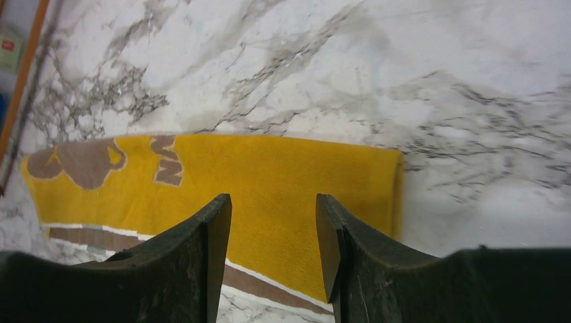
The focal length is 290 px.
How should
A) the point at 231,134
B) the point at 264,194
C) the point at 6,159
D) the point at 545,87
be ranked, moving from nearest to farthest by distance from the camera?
the point at 545,87 < the point at 264,194 < the point at 231,134 < the point at 6,159

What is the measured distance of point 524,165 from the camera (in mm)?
155

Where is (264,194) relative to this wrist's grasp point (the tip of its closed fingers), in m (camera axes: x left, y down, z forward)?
(0.011, 0.006, 0.078)

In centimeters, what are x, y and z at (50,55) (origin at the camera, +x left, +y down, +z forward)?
(35.7, -16.2, 43.3)

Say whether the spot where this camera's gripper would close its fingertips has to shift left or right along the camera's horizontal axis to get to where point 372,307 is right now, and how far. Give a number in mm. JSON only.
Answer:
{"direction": "right", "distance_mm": 25}

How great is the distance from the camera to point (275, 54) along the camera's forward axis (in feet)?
0.770

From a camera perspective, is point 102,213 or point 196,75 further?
point 102,213

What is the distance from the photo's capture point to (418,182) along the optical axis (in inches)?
7.14

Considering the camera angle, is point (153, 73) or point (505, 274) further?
point (153, 73)

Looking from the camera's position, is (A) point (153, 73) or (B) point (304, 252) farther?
(A) point (153, 73)

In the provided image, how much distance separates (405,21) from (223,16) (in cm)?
15.9

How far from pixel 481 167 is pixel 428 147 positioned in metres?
0.030

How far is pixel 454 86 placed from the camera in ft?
0.563

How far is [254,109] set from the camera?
24.5 cm

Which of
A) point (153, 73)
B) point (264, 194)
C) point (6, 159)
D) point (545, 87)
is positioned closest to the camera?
point (545, 87)

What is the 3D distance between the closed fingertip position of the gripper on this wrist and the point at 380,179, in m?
0.071

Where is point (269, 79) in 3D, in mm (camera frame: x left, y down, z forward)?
(15, -68, 237)

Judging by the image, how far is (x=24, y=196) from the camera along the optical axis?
0.477 metres

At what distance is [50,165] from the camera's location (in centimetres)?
39.1

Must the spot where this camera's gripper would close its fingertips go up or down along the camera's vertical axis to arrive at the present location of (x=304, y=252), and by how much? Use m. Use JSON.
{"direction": "down", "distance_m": 0.046}

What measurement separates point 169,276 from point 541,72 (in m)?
0.197

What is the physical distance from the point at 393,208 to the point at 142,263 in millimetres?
155

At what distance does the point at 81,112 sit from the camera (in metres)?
0.387

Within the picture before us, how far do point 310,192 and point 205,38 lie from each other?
7.06 inches

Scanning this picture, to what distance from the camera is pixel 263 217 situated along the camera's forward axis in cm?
22.8

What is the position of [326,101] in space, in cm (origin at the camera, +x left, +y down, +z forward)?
(-2.8, -4.5, 21.2)

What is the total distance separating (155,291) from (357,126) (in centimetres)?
16.8
